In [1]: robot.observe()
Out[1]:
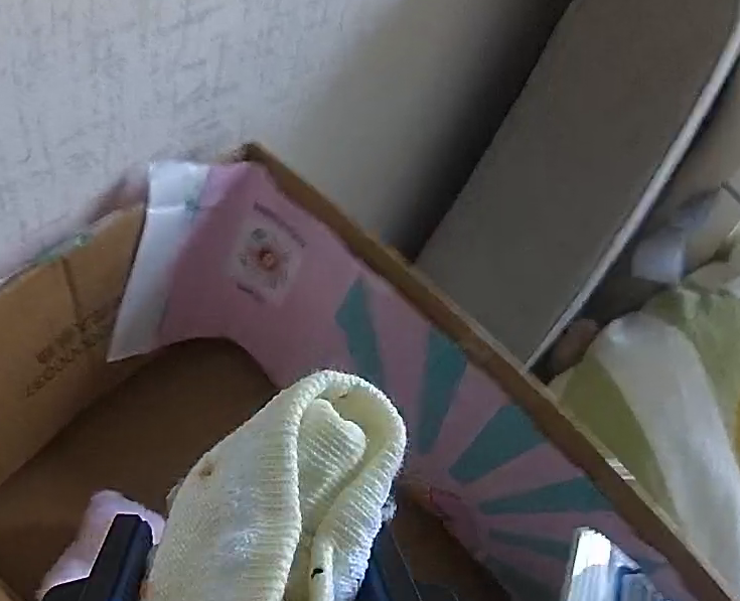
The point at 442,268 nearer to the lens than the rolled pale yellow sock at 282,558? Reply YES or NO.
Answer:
NO
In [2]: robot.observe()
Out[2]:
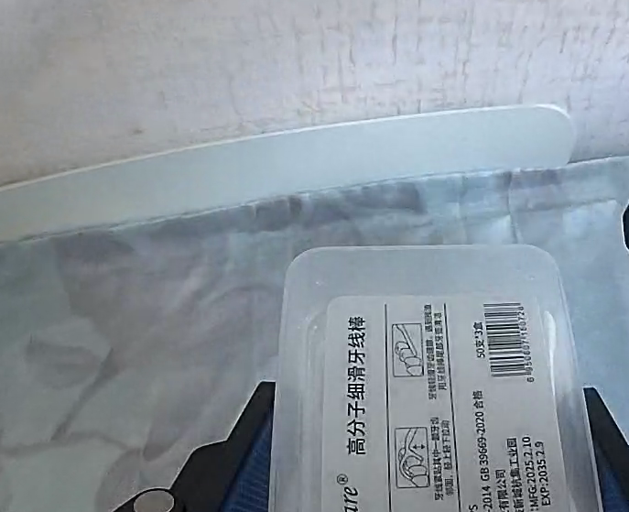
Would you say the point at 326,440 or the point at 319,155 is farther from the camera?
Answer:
That's the point at 319,155.
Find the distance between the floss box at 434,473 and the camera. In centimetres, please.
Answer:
9.2cm, roughly.
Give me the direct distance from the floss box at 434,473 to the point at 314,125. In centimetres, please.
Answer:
About 12.6cm, straight-line.
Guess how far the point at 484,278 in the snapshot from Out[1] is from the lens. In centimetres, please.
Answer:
47.5cm or so.
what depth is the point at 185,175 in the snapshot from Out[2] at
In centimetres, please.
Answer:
Looks like 19.6cm.
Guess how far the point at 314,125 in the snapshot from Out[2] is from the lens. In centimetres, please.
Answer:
The depth is 18.6cm.
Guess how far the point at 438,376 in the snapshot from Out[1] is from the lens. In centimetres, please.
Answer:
About 22.6cm from the camera.
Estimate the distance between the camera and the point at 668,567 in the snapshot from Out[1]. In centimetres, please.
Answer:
Around 19.1cm.
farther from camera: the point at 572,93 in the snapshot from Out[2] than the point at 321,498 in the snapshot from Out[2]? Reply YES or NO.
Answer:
YES
